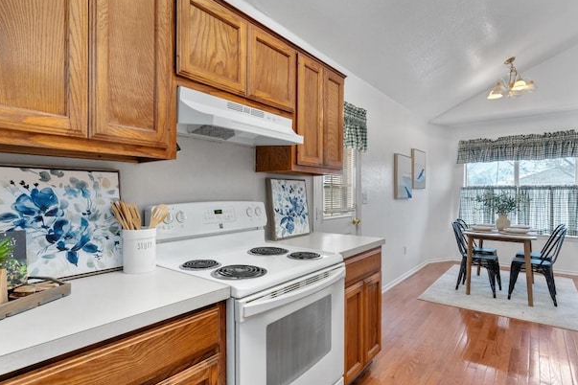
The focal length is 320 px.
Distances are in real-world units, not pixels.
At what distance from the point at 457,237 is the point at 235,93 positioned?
357 centimetres

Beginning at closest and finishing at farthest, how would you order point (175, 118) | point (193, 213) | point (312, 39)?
point (175, 118) → point (193, 213) → point (312, 39)

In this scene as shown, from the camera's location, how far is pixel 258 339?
45.9 inches

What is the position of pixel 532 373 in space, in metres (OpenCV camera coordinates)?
(1.66, 1.23, 2.18)

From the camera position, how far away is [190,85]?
139 cm

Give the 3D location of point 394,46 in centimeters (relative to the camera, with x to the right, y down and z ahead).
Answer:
(100, -138, 301)

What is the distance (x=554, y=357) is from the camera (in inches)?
93.9

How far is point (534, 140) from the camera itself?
4.98 meters

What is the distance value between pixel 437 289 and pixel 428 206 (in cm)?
182

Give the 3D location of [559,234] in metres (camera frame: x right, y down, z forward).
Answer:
(3.14, 0.48, 3.72)

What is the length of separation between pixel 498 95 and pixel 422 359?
3.08 meters

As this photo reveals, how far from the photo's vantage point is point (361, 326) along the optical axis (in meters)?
2.00

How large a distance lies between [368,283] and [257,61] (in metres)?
1.51

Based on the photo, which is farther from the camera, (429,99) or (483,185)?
(483,185)

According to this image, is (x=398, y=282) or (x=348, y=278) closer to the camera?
(x=348, y=278)

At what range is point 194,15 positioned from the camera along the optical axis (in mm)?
1398

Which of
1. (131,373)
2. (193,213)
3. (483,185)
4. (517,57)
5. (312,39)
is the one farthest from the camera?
(483,185)

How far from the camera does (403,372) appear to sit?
2.19 m

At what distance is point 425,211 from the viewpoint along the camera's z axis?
5240mm

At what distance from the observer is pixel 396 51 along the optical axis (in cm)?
310

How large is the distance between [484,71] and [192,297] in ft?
15.9

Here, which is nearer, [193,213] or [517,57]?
[193,213]

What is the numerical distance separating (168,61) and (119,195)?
617 mm
